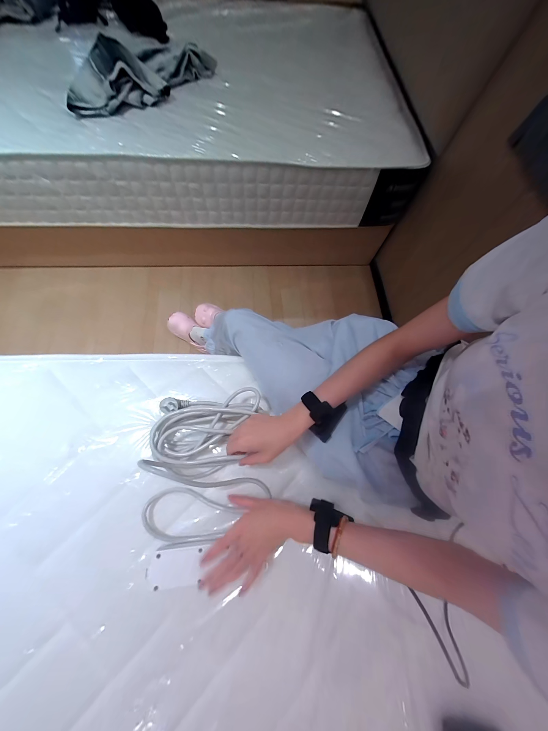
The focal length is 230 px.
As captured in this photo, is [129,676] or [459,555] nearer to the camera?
[459,555]

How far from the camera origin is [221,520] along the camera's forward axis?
41.4 cm

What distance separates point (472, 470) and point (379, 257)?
1183 mm

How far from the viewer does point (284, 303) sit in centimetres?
117.3

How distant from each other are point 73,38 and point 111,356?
1507 millimetres

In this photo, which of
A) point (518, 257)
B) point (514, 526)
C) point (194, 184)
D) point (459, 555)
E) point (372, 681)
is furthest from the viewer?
point (194, 184)

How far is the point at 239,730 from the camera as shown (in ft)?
1.085

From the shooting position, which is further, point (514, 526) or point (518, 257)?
point (518, 257)

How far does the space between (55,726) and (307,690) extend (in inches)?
13.87

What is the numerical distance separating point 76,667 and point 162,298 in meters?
1.168

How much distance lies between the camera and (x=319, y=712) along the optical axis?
351 mm

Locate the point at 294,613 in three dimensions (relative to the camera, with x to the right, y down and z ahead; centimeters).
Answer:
(3.5, 42.6, 39.9)

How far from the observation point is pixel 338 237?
1013 millimetres

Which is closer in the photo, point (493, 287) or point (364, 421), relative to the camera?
point (493, 287)

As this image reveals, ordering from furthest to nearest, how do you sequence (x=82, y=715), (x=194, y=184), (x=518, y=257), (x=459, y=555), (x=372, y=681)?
(x=194, y=184) > (x=372, y=681) > (x=82, y=715) > (x=459, y=555) > (x=518, y=257)

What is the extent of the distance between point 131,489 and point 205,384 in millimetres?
228

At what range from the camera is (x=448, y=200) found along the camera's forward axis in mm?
802

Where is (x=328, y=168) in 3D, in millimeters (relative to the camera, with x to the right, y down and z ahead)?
(183, -658, 777)

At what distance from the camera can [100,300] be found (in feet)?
3.429

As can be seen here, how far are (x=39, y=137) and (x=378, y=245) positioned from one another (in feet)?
4.191

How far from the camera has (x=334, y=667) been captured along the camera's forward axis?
0.376 meters

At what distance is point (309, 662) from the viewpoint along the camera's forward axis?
373 millimetres

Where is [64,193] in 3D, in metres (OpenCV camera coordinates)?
(-0.728, -0.596, 0.808)
